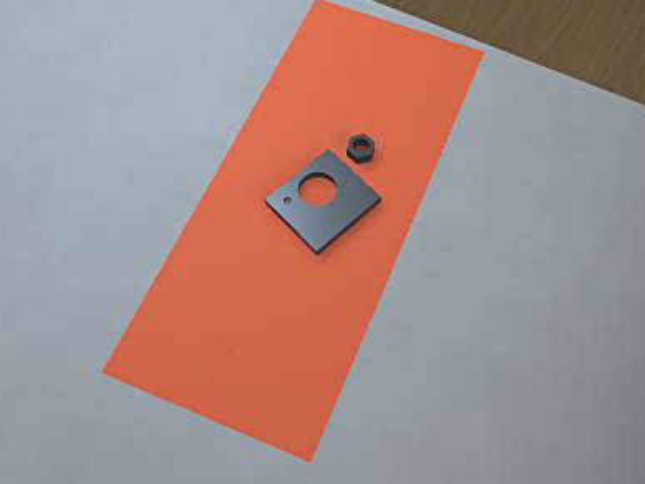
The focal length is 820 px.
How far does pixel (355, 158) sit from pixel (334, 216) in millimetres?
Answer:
About 67 millimeters.
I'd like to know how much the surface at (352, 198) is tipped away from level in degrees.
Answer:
About 0 deg.
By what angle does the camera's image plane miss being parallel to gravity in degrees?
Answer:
About 65 deg.
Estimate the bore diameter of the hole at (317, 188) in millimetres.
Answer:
About 38 millimeters.
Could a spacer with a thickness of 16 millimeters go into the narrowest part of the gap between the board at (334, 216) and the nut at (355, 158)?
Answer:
No.
